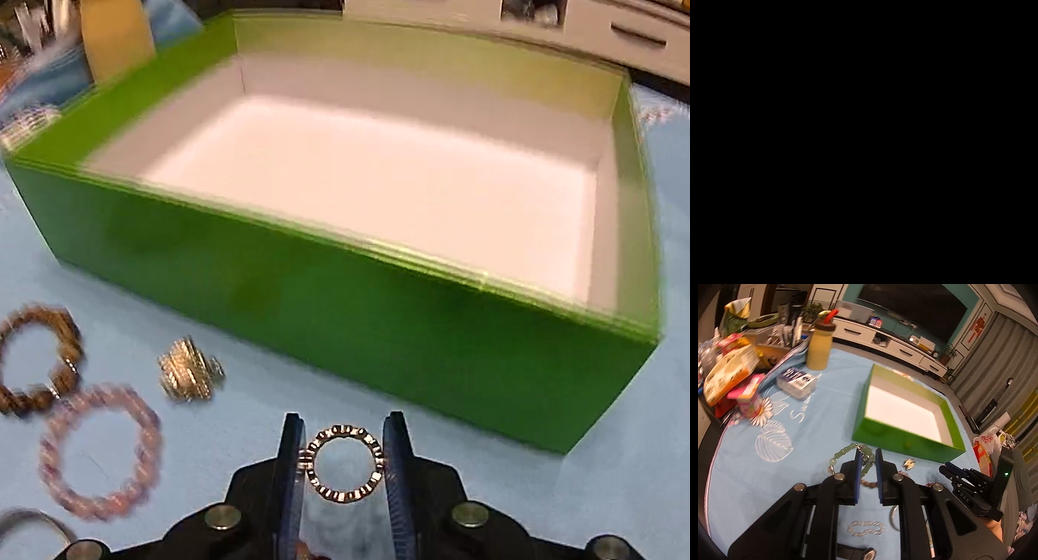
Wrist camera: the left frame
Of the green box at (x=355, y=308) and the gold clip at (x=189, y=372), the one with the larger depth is the gold clip.
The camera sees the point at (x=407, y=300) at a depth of 12.3 cm.
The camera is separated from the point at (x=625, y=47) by 135.6 cm.
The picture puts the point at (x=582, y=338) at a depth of 10.4 cm.
